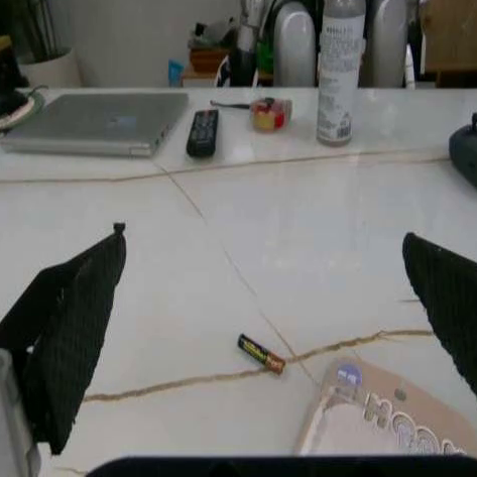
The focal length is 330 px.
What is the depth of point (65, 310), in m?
0.08
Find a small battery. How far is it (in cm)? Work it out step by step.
Location: (260, 354)
Opposite edges: (238, 340), (282, 369)
Span in pixels = √((282 - 238)² + (369 - 340)²) = 53 px
Physical span ≈ 4.2 cm
Distance = focal length × physical span / span in pixels = 330 × 4.2 / 53 = 26.2 cm
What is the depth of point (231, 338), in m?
0.30
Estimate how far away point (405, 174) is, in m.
0.44
